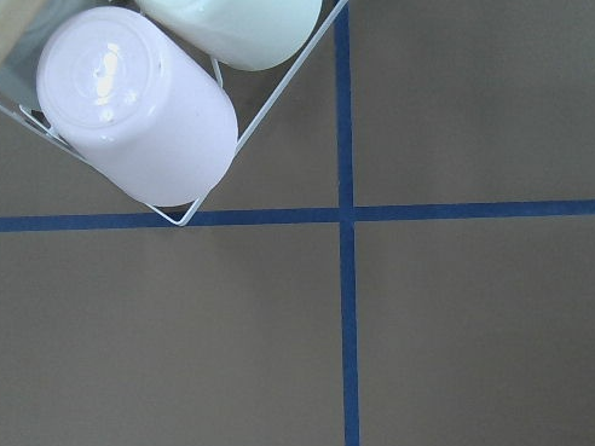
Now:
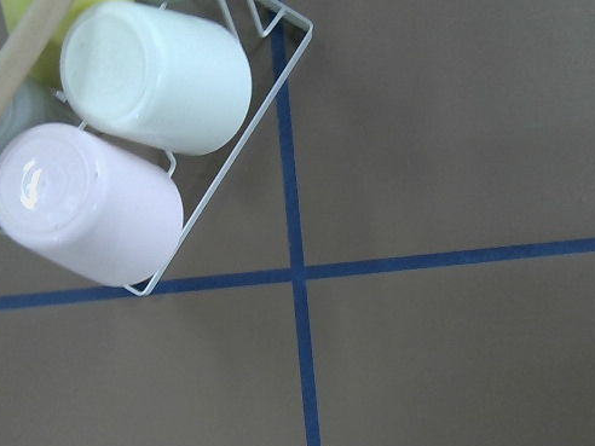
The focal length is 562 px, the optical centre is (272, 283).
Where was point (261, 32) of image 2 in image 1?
out of view
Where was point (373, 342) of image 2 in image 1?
[420, 293]
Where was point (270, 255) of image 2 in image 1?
[318, 192]
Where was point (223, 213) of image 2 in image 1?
[269, 143]
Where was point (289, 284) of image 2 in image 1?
[336, 225]
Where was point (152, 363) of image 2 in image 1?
[184, 298]
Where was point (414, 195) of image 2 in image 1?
[477, 138]
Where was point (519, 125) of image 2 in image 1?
out of view
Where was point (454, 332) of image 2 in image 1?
[507, 288]
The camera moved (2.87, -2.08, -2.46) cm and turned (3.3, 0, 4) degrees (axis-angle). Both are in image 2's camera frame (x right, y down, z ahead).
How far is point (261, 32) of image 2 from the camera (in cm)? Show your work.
Match in image 1: out of view, so can't triangulate
Depth by eye ~ 40.9 cm
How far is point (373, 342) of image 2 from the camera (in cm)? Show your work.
Match in image 1: (420, 293)
Lens distortion: small
Without the rotation = (420, 293) rotated by (-3.3, 0, -4) degrees = (422, 315)
Parallax in x = 422 - 373 = 49 px
Pixels from centre = 422 - 272 = 150 px
Depth = (focal length * move right - pixels from centre * move ahead) / parallax = (562 * 2.87 - 150 * (-2.46)) / 49 = (1612.94 - (-369)) / 49 = 1981.94 / 49 = 40.4 cm
